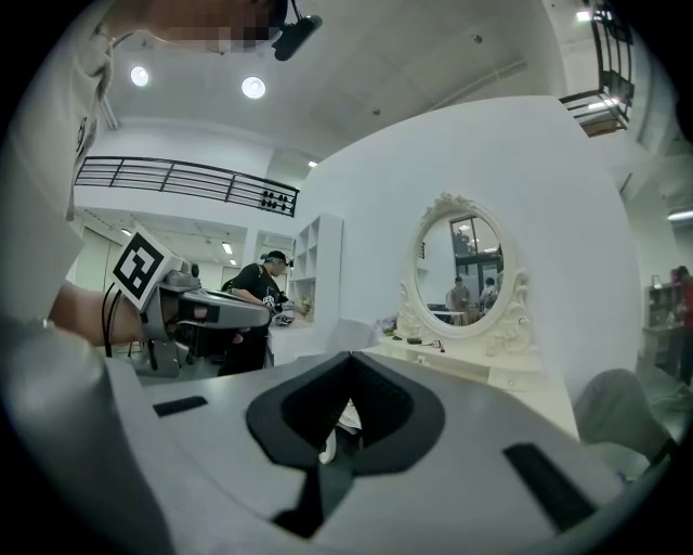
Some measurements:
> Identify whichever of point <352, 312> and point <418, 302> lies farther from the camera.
Point <352, 312>, I'd say.
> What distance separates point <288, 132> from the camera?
About 3.45 m.
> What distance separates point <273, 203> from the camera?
I'd estimate 3.45 m.
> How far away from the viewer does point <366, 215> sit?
1.32 m or so.
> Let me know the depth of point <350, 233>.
Maybe 1.49 m.
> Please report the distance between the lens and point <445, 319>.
It's about 0.72 m away.
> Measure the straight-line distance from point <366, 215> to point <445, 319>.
About 0.98 m, straight-line.
